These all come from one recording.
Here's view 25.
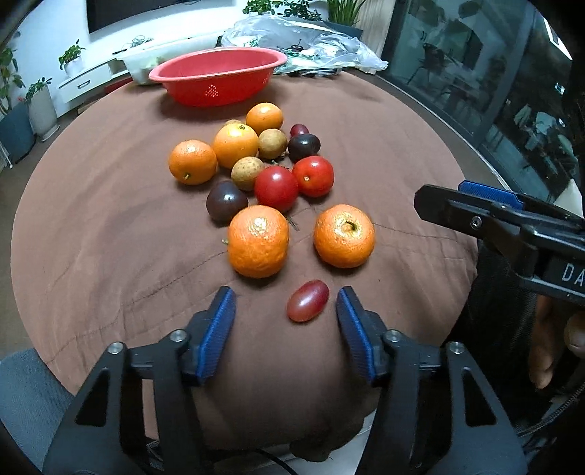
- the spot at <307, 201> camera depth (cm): 16.9
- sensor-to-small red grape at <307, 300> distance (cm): 11.5
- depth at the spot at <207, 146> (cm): 15.5
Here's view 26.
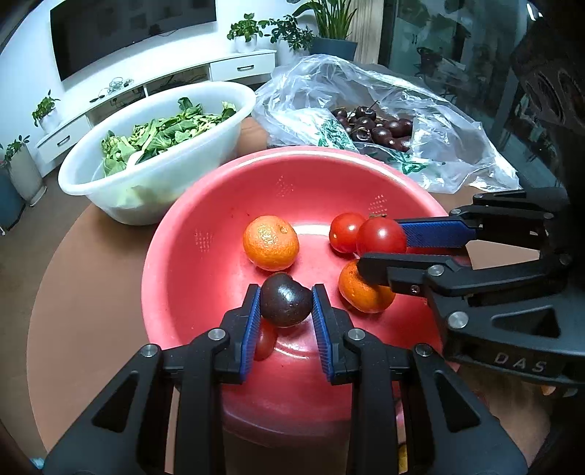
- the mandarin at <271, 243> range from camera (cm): 14.6
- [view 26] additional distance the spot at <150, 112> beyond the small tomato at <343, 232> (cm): 8.8
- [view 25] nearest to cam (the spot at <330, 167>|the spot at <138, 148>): spot at <330, 167>
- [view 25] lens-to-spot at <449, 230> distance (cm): 17.2
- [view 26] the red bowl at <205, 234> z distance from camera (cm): 14.6
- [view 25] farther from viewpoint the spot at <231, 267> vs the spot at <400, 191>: spot at <400, 191>
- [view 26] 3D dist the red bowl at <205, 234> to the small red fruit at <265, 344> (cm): 8.1
